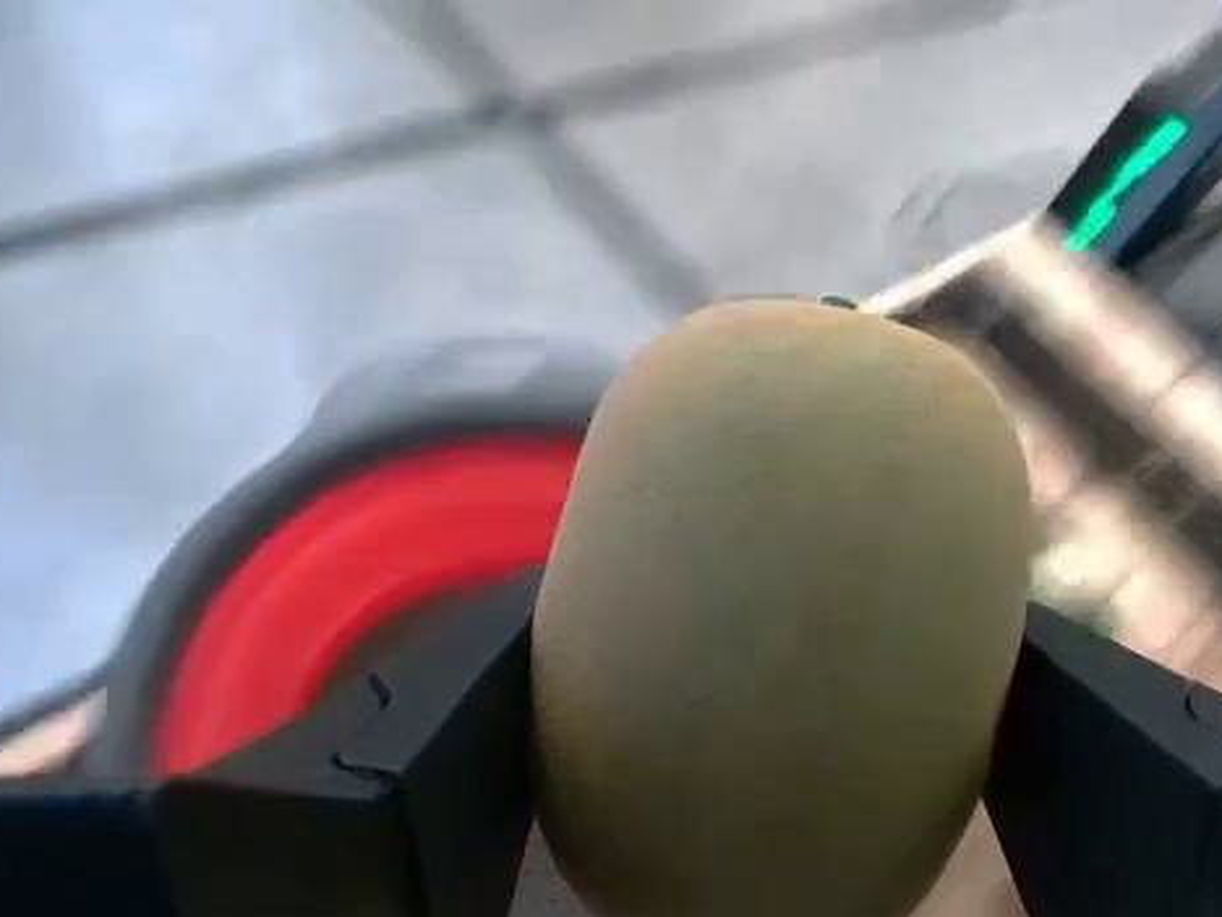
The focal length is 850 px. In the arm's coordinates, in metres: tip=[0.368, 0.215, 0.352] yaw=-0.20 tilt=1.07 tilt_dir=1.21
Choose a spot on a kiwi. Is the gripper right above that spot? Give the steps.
Kiwi: at (784, 617)
Spot straight below the gripper: (754, 624)
Gap right in the picture ≈ -0.008 m, ignoring height (the point only appears right of the landing spot because of the viewpoint)
Gap up in the picture ≈ -0.017 m
Picture right, in the arm's axes = (cos(yaw), sin(yaw)) = (cos(-0.20), sin(-0.20)) = (0.980, -0.199)
Picture up, in the arm's axes = (-sin(yaw), cos(yaw)) = (0.199, 0.980)
Move = gap right × picture right + gap up × picture up = -0.008 × (0.980, -0.199) + (-0.017) × (0.199, 0.980) = (-0.011, -0.015) m
Target = tip + move = (0.368, 0.215) + (-0.011, -0.015) = (0.357, 0.200) m
Length of the move = √((-0.011)² + (-0.015)²) = 0.019 m
Lined up (within 0.02 m)? 0.019 < 0.02, so yes
